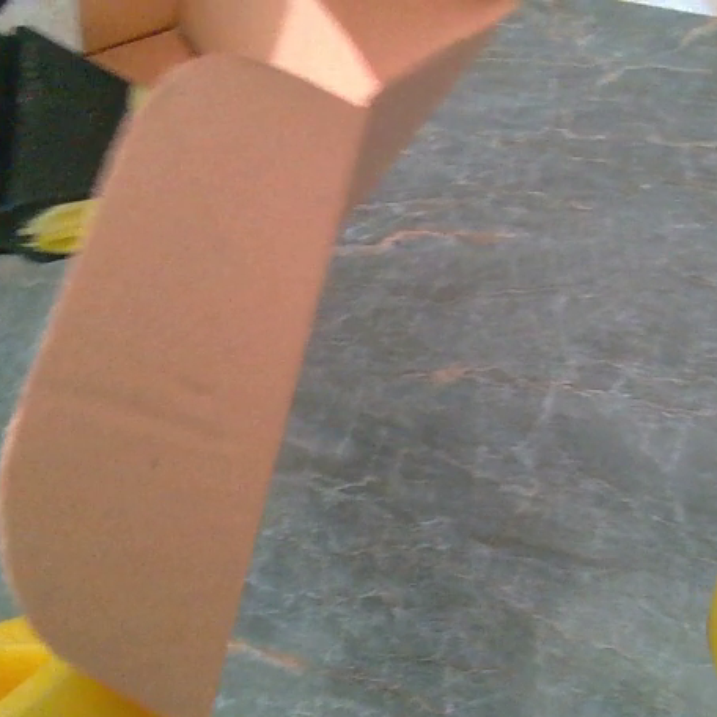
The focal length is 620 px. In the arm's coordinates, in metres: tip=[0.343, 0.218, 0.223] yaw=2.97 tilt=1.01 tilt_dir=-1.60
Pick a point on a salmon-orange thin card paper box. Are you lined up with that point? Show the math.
Salmon-orange thin card paper box: at (143, 441)
Spot straight below the gripper: (552, 689)
Gap right in the picture ≈ -0.019 m
Gap up in the picture ≈ 0.007 m
Picture right, in the arm's axes = (cos(yaw), sin(yaw)) = (cos(2.97), sin(2.97)) = (-0.985, 0.171)
Picture up, in the arm's axes = (-sin(yaw), cos(yaw)) = (-0.171, -0.985)
Move = gap right × picture right + gap up × picture up = -0.019 × (-0.985, 0.171) + 0.007 × (-0.171, -0.985) = (0.018, -0.010) m
Target = tip + move = (0.343, 0.218) + (0.018, -0.010) = (0.361, 0.208) m
Length of the move = √(0.018² + (-0.010)²) = 0.021 m
Lined up (within 0.02 m)? 0.021 ≥ 0.02, so no
